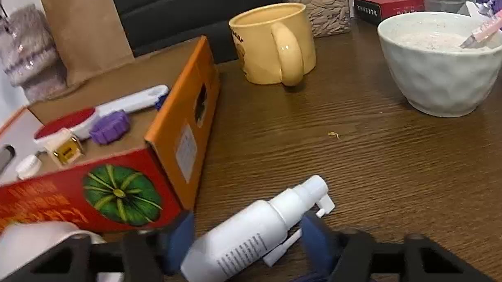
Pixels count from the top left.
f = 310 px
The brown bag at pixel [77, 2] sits 45.7cm from the camera.
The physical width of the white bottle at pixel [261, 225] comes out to 2.7cm.
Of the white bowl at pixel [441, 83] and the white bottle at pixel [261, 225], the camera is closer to the white bottle.
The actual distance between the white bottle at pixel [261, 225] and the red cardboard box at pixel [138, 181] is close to 8.0cm.
